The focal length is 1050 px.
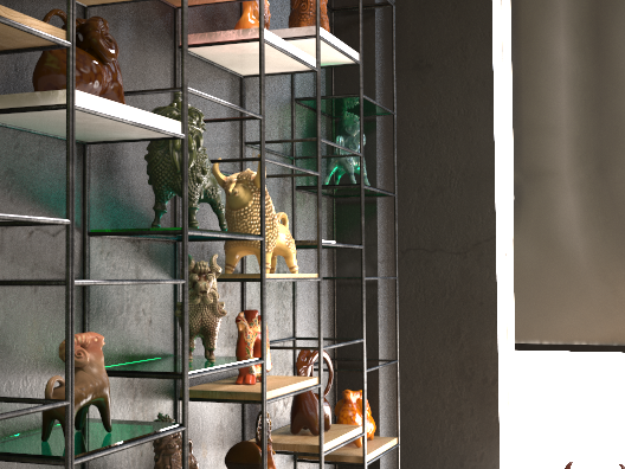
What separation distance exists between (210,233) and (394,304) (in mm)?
2172

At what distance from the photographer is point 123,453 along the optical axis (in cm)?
267

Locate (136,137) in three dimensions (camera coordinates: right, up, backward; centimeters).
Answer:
(-41, 23, -244)

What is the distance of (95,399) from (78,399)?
2.5 inches

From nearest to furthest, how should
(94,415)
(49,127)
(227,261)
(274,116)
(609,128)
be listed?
1. (49,127)
2. (94,415)
3. (227,261)
4. (274,116)
5. (609,128)

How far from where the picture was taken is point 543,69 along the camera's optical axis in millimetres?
4464

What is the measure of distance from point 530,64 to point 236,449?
2273 millimetres

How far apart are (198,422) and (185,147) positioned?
40.1 inches

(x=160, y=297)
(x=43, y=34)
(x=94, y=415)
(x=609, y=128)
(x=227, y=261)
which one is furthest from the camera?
(x=609, y=128)

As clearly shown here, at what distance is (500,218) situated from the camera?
461cm

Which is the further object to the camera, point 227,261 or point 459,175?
point 459,175

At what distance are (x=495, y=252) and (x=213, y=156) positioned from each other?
169 cm

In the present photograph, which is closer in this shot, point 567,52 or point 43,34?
point 43,34

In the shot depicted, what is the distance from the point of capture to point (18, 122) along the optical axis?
217cm

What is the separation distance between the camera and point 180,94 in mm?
2627

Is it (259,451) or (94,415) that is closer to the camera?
(94,415)

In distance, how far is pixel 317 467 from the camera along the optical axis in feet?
13.6

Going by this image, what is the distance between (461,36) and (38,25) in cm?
298

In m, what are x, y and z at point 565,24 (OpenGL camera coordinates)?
(1.05, 0.88, -4.44)

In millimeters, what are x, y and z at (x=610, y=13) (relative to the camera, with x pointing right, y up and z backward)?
(1217, 906, -4369)

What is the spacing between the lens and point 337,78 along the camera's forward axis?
4.44 metres

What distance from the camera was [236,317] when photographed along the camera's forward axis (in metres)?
3.05

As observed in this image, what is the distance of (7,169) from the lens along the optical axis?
2.21 meters
